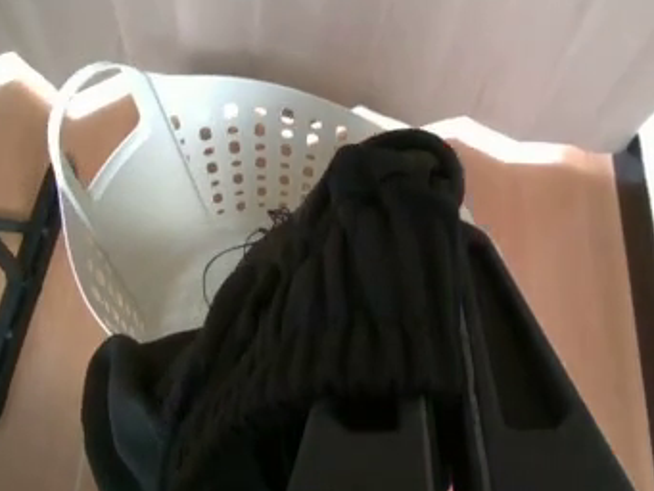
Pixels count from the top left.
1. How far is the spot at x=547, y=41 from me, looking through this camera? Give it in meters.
0.902 m
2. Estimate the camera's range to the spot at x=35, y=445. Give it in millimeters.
848 mm
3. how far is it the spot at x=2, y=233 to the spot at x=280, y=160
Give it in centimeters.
45.6 cm
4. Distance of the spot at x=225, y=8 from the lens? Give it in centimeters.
91.3 cm
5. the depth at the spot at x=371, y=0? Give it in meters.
0.868 m
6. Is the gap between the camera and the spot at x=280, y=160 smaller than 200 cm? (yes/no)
Yes
